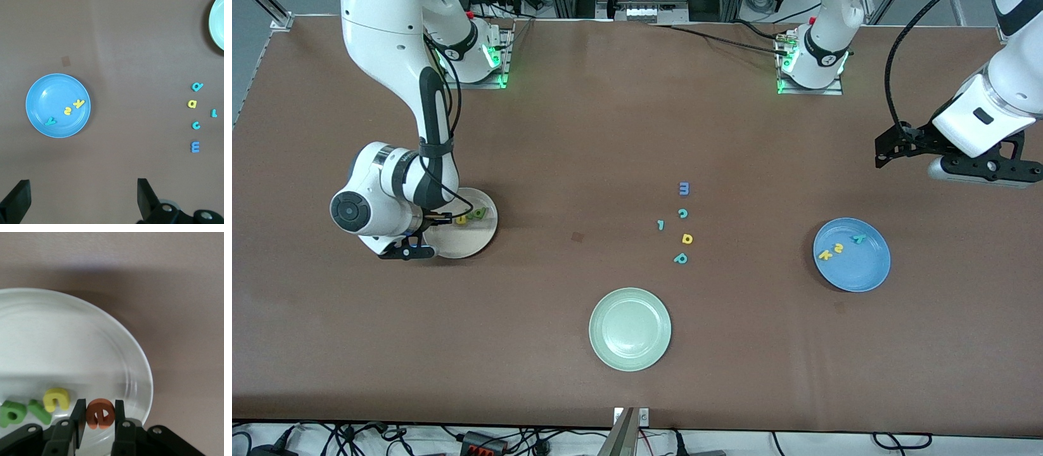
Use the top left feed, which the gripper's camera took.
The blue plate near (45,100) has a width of 19.8 cm.
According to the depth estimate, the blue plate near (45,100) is 56.6 cm from the camera.
